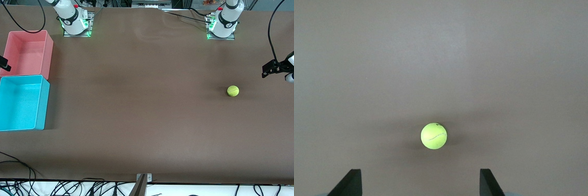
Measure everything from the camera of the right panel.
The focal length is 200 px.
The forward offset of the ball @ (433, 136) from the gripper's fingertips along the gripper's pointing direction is 35.8 cm.
